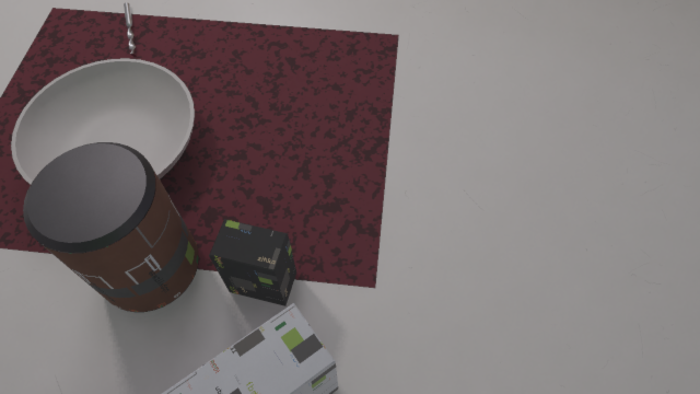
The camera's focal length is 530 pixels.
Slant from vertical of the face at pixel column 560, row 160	90 degrees
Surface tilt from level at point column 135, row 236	90 degrees
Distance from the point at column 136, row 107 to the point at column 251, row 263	9 inches
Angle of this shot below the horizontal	60 degrees
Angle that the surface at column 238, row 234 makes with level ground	0 degrees
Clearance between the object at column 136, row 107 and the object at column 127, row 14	2 inches
